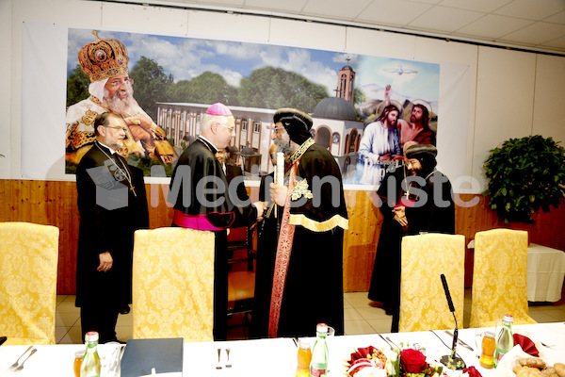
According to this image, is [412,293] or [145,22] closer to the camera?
[412,293]

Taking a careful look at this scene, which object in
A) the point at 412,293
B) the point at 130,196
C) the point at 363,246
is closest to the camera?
the point at 412,293

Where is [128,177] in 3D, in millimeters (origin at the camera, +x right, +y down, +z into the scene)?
(-1305, -92, 3006)

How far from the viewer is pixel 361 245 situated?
4.25 meters

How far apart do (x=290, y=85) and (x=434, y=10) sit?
166 centimetres

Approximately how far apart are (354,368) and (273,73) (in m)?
3.35

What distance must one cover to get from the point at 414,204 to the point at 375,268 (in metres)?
0.80

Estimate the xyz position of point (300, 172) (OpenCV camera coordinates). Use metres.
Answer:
(0.13, -0.11, 2.53)

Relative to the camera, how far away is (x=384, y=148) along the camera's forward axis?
4223 millimetres

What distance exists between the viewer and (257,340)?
152cm

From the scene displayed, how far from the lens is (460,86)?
4.42m

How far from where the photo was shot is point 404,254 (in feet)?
6.58

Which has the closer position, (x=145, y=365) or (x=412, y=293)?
(x=145, y=365)

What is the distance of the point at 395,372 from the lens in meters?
1.08

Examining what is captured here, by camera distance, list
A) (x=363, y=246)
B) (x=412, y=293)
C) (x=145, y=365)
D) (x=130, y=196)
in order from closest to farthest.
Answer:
(x=145, y=365) < (x=412, y=293) < (x=130, y=196) < (x=363, y=246)

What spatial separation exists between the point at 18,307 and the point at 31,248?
0.29 meters

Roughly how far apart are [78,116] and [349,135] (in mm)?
2927

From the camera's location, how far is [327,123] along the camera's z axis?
13.5ft

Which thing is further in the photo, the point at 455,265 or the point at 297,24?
the point at 297,24

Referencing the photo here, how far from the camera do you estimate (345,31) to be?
4.09 m

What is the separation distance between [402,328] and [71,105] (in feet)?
12.0

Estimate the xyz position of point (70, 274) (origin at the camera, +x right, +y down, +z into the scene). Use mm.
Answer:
(-2245, 911, 3750)

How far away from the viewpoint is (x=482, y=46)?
4.47 m
